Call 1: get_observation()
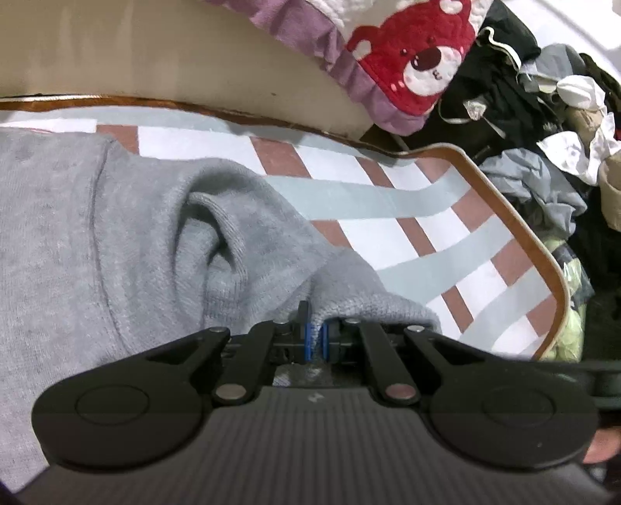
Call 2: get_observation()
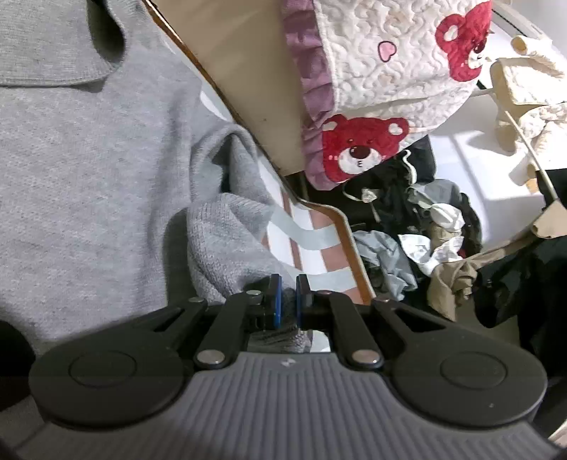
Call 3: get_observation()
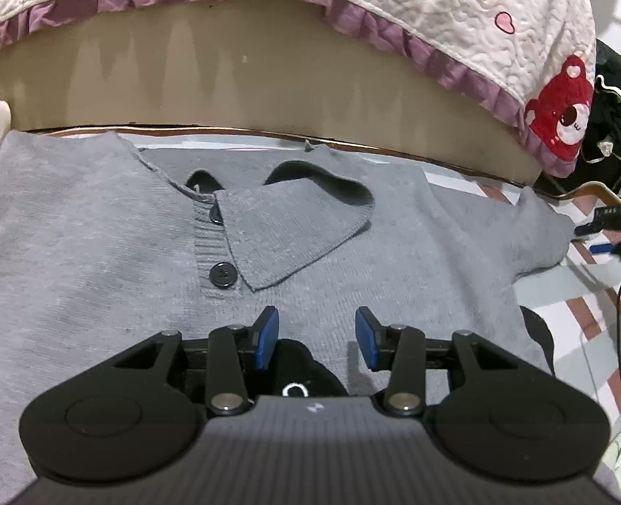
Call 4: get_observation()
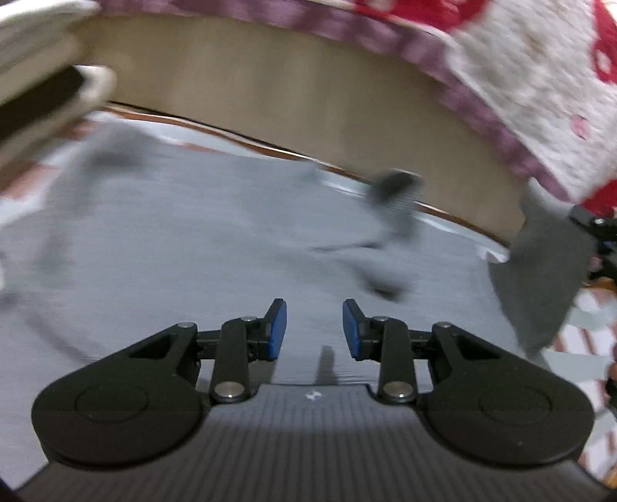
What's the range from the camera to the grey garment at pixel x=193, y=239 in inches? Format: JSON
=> {"answer_in": 9.4}
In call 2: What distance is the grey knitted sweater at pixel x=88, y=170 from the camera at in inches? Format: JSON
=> {"answer_in": 4.9}
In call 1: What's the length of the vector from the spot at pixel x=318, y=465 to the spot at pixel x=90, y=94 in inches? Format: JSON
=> {"answer_in": 13.7}
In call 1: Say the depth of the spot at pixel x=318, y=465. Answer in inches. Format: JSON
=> {"answer_in": 1.6}
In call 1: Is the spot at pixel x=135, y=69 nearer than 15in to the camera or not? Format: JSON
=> {"answer": true}
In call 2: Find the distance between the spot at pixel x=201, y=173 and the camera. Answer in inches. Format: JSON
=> {"answer_in": 8.6}
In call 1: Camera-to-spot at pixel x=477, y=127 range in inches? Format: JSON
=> {"answer_in": 18.6}
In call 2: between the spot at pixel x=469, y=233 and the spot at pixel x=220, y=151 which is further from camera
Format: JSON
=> {"answer": "spot at pixel x=469, y=233"}
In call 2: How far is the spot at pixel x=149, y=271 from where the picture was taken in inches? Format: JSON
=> {"answer_in": 6.0}
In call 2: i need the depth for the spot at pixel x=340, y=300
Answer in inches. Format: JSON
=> {"answer_in": 3.7}
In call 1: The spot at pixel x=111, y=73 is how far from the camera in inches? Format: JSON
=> {"answer_in": 8.1}
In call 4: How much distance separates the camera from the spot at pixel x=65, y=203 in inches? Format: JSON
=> {"answer_in": 7.9}
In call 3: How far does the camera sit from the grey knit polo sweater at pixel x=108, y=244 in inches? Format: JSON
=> {"answer_in": 7.2}
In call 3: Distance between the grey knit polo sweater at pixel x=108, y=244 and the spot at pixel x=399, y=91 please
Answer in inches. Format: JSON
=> {"answer_in": 16.3}
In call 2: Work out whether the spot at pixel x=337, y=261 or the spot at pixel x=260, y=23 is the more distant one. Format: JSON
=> {"answer": "spot at pixel x=337, y=261"}
